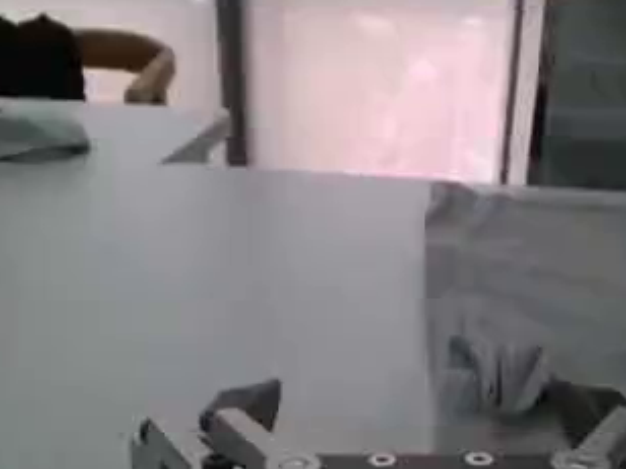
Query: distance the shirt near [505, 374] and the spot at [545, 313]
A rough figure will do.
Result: 8 cm
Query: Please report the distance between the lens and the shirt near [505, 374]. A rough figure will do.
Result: 28 cm
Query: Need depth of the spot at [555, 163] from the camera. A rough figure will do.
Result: 134 cm
